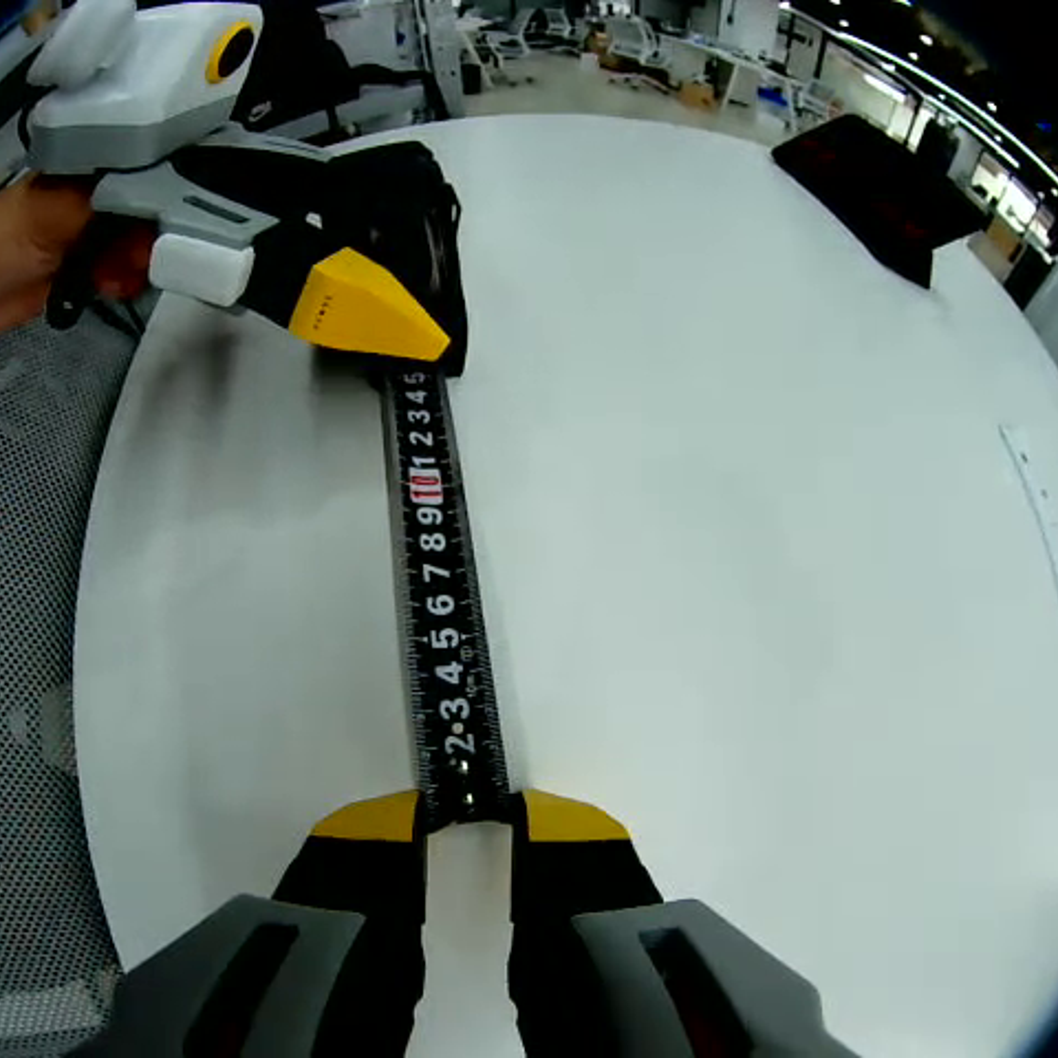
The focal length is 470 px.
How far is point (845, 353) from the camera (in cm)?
17.1
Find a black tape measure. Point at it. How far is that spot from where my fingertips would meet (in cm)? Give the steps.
Where the fingertips would meet: pixel (484, 774), depth ≈ 12.5 cm
Black tape measure: pixel (461, 776), depth ≈ 10.6 cm
Forward = object depth − fingertip depth = 10.6 − 12.5 = -1.9 cm
Right of the fingertips ≈ -0.6 cm
Down from the fingertips ≈ -0.9 cm
Total distance = √(forward² + right² + down²) = √((-1.9)² + (-0.6)² + (-0.9)²) = 2.2 cm
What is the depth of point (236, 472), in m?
0.171
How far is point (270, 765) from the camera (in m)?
0.132
